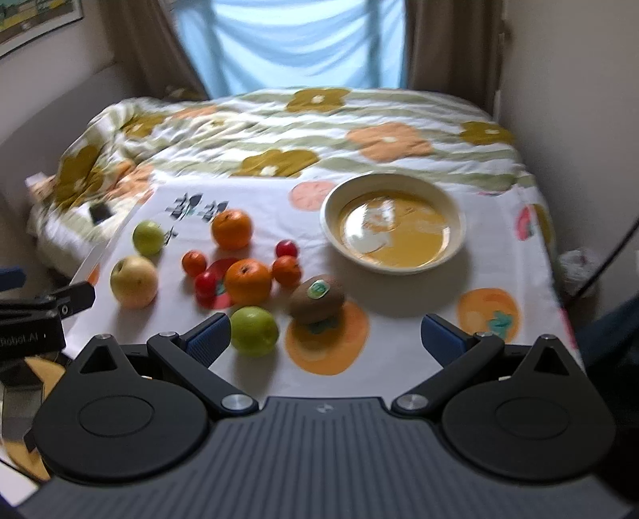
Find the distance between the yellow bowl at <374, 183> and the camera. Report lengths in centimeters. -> Looks like 46.5 centimeters.
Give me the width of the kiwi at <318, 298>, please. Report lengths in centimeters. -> Something like 6.5 centimeters.
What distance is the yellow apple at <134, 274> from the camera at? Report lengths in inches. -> It's roughly 12.9 inches from the lens.
